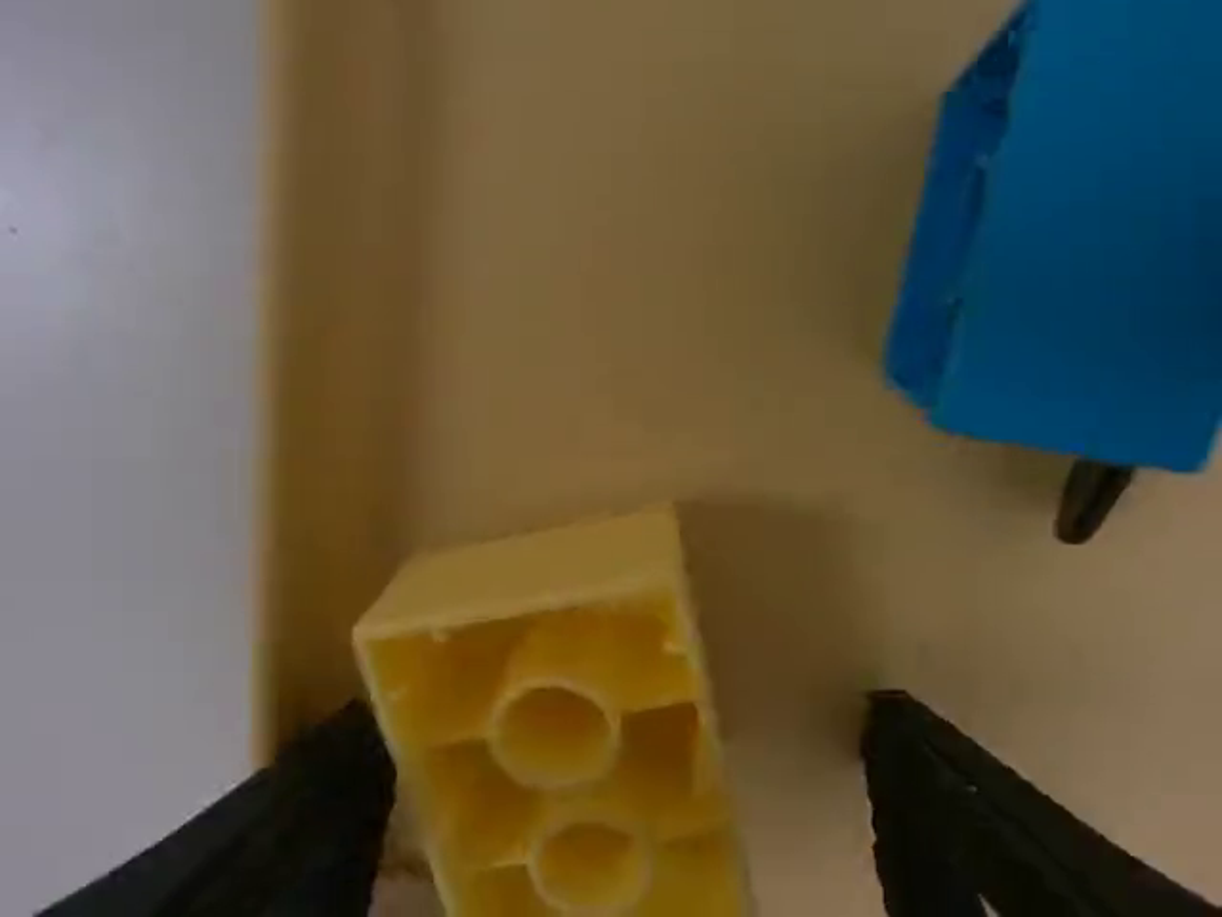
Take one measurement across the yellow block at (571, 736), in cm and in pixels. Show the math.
Physical span ≈ 3.2 cm
Edges: (400, 771), (711, 709)
Span in pixels = sqrt((711 - 400)^2 + (771 - 709)^2) = 317 px
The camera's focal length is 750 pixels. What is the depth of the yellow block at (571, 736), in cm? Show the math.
Distance = focal length * physical span / span in pixels = 750 * 3.2 / 317 = 7.6 cm
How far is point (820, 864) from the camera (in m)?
0.109
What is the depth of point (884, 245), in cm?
8.7
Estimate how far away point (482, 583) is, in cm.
7.9
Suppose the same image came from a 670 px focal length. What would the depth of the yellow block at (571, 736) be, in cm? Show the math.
Distance = focal length * physical span / span in pixels = 670 * 3.2 / 317 = 6.8 cm
